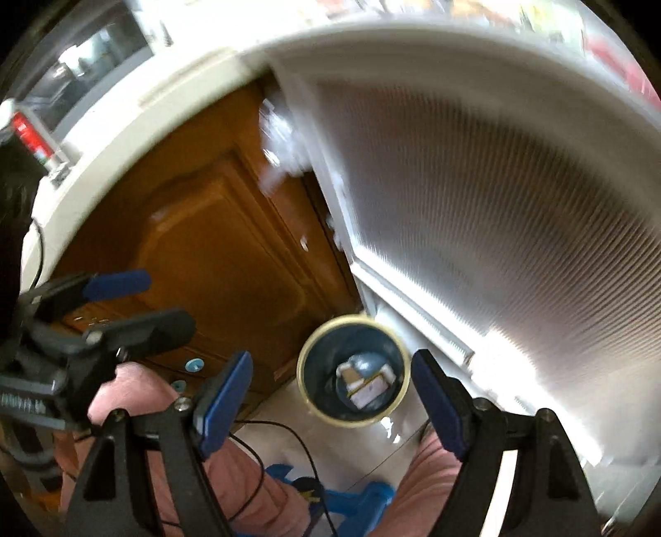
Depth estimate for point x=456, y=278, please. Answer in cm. It's roughly 22.3 centimetres from the lens.
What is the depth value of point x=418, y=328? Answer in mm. 345 millimetres, roughly.
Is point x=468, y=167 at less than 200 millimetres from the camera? Yep.
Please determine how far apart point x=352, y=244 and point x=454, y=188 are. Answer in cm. They're about 21.4 centimetres apart.
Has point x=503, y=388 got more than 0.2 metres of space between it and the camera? Yep.
